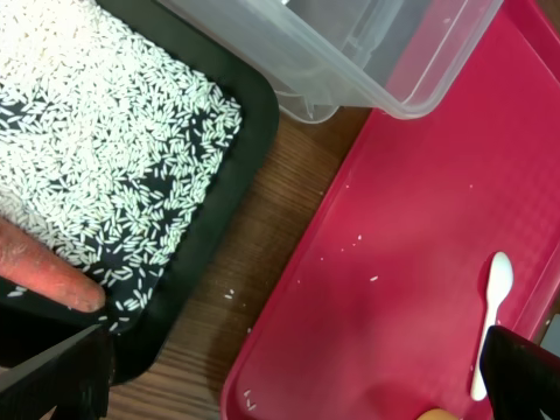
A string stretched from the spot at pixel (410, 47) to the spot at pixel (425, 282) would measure 208 mm.
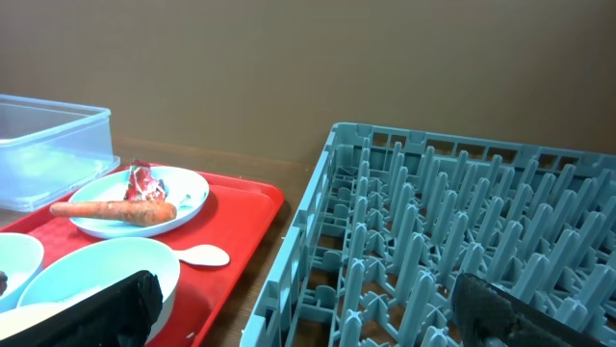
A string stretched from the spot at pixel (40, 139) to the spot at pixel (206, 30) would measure 319 mm.
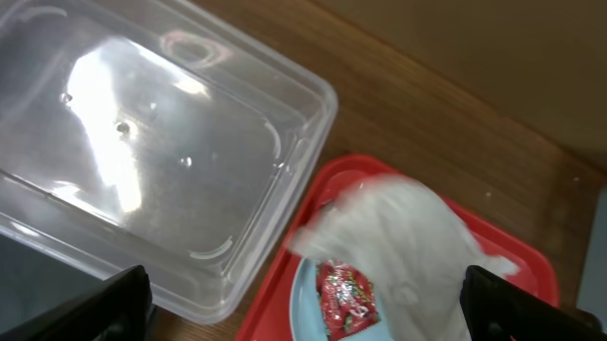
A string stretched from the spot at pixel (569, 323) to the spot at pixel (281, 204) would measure 182 mm.
